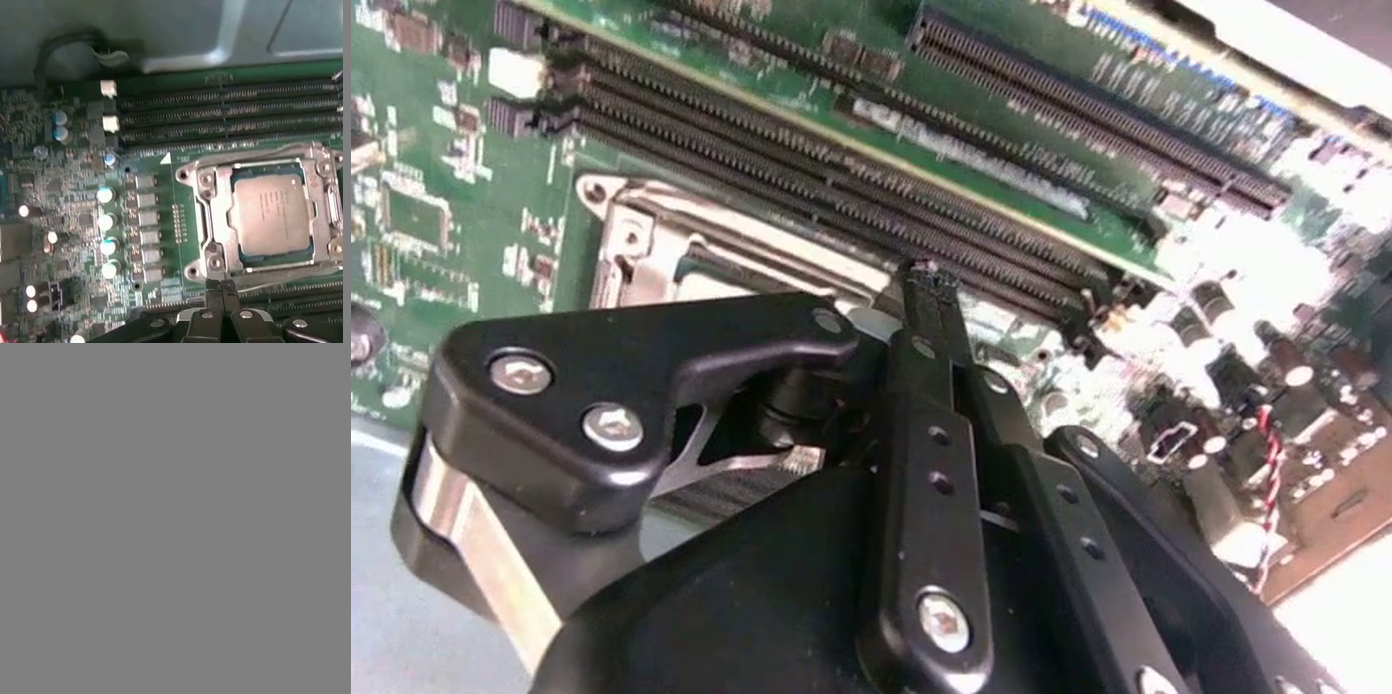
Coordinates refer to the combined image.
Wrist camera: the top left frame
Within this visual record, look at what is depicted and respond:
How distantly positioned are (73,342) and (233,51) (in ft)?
0.597

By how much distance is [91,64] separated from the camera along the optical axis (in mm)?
178

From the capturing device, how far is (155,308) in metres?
0.172

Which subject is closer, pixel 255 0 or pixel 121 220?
pixel 255 0

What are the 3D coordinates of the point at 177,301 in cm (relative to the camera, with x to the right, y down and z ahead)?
(0.3, 7.3, 17.2)

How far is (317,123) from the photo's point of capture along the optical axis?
0.579ft

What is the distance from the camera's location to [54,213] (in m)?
0.183

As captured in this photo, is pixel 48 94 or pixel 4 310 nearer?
pixel 4 310

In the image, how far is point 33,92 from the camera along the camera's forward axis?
194 mm

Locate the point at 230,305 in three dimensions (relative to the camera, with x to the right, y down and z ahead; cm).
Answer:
(2.4, 5.5, 12.4)

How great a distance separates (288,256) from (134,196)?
0.094 m

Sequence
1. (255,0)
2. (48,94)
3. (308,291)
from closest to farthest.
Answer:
(255,0), (308,291), (48,94)

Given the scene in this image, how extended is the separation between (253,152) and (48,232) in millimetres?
127

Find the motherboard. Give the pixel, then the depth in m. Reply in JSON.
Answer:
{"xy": [69, 145], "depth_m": 0.188}

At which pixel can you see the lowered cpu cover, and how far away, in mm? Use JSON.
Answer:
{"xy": [214, 214], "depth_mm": 171}

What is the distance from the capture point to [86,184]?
0.184 meters

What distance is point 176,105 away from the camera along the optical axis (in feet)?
0.606

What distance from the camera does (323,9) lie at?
0.452 ft

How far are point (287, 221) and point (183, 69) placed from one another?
110 mm
